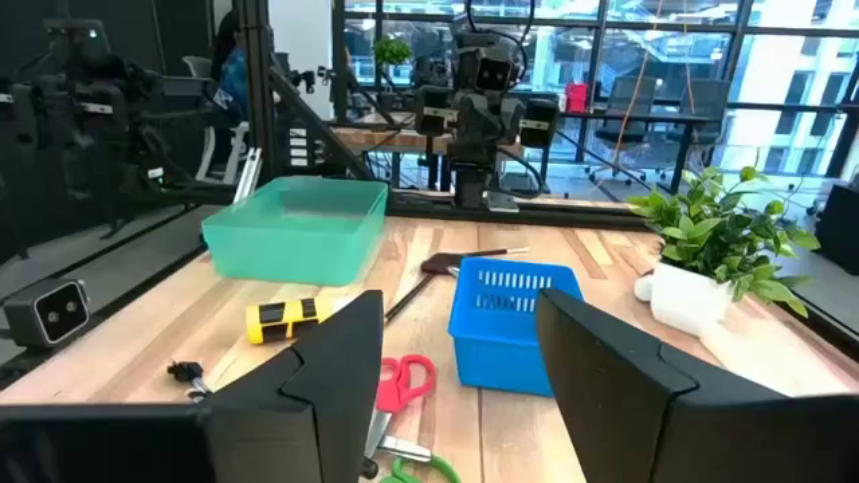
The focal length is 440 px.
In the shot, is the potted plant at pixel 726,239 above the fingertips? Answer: Yes
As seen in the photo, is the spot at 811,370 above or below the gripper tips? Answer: Below
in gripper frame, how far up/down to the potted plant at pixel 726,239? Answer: Down by 3.5 inches
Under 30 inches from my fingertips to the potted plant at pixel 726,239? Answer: Yes
